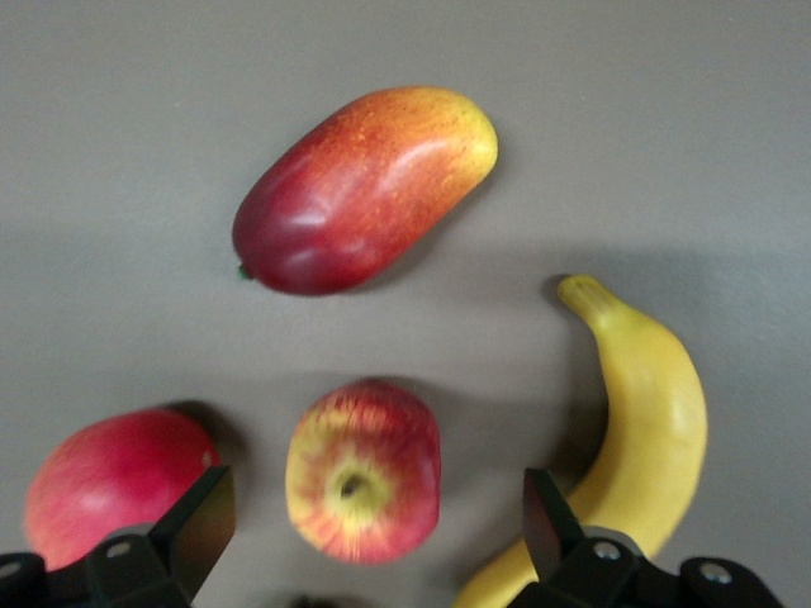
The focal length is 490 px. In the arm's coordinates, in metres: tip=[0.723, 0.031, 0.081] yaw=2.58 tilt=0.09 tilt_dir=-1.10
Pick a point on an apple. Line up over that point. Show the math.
Apple: at (365, 469)
Spot straight below the gripper: (388, 465)
Gap right in the picture ≈ -0.008 m
Gap up in the picture ≈ -0.002 m
Picture right, in the arm's axes = (cos(yaw), sin(yaw)) = (cos(2.58), sin(2.58)) = (-0.846, 0.533)
Picture up, in the arm's axes = (-sin(yaw), cos(yaw)) = (-0.533, -0.846)
Move = gap right * picture right + gap up * picture up = -0.008 * (-0.846, 0.533) + (-0.002) * (-0.533, -0.846) = (0.008, -0.003) m
Goal = tip + move = (0.723, 0.031) + (0.008, -0.003) = (0.731, 0.028) m
Length of the move = sqrt(0.008^2 + (-0.003)^2) = 0.009 m
Lined up already (within 0.02 m)? 0.009 < 0.02, so yes
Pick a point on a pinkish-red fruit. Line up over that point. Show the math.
Pinkish-red fruit: at (112, 488)
Spot straight below the gripper: (388, 465)
Gap right in the picture ≈ -0.113 m
Gap up in the picture ≈ -0.011 m
Picture right, in the arm's axes = (cos(yaw), sin(yaw)) = (cos(2.58), sin(2.58)) = (-0.846, 0.533)
Picture up, in the arm's axes = (-sin(yaw), cos(yaw)) = (-0.533, -0.846)
Move = gap right * picture right + gap up * picture up = -0.113 * (-0.846, 0.533) + (-0.011) * (-0.533, -0.846) = (0.101, -0.051) m
Goal = tip + move = (0.723, 0.031) + (0.101, -0.051) = (0.824, -0.020) m
Length of the move = sqrt(0.101^2 + (-0.051)^2) = 0.113 m
Lined up already (within 0.02 m)? 0.113 >= 0.02, so no
